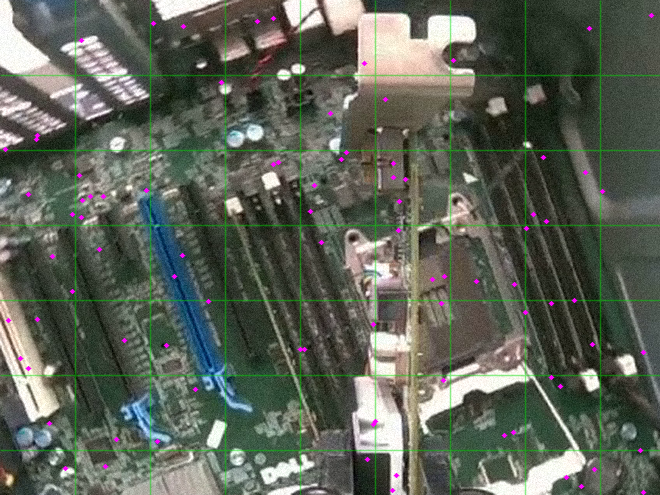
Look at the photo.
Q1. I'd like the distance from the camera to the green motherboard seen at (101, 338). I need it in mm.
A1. The green motherboard seen at (101, 338) sits about 297 mm away.

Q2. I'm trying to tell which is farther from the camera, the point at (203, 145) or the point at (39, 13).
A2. It would be the point at (203, 145).

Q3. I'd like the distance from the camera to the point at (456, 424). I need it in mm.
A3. Maybe 310 mm.

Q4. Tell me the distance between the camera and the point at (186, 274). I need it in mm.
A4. It's about 300 mm away.

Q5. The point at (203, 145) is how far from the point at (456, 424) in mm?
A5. It's about 190 mm.

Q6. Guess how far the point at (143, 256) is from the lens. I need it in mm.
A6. I'd say 303 mm.

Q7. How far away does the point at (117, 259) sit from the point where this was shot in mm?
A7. Roughly 298 mm.

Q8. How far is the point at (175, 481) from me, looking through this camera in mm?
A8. Roughly 295 mm from the viewpoint.

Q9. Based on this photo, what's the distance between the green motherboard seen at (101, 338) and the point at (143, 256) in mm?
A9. About 44 mm, straight-line.

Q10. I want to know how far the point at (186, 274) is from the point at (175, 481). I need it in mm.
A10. Around 101 mm, point to point.

